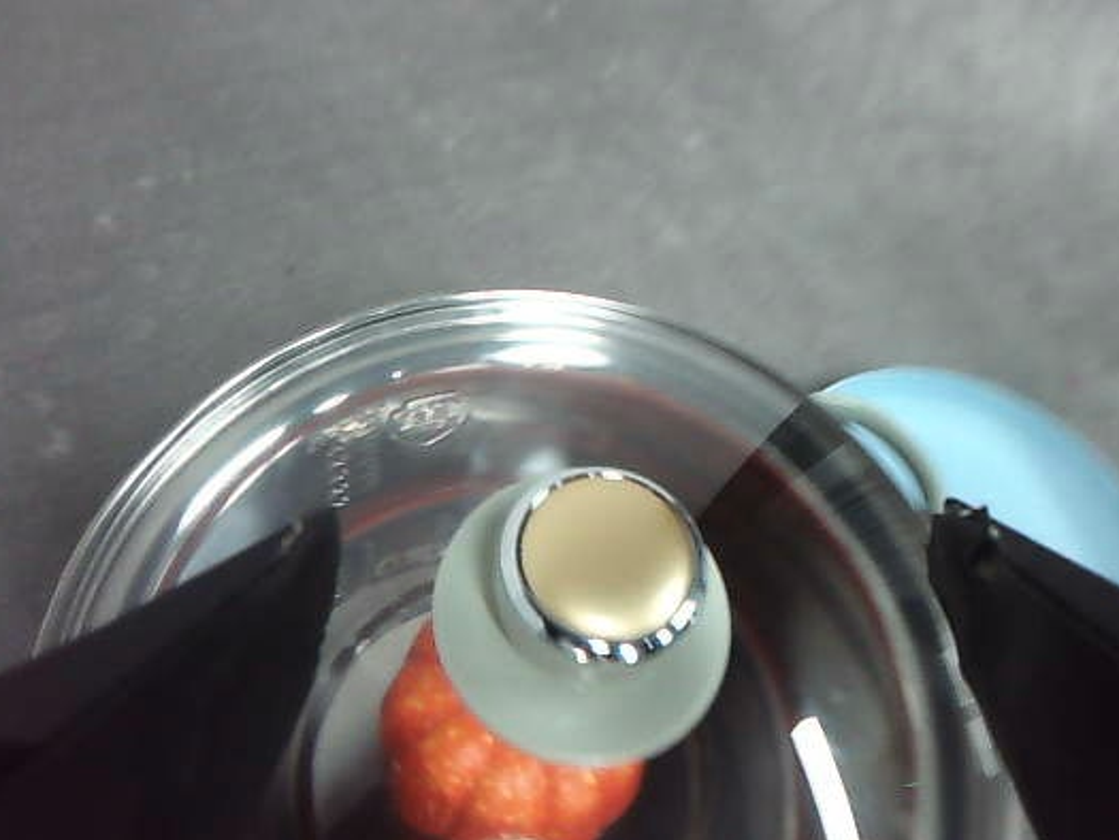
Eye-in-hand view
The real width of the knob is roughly 40 millimeters.
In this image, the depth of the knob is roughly 202 millimeters.
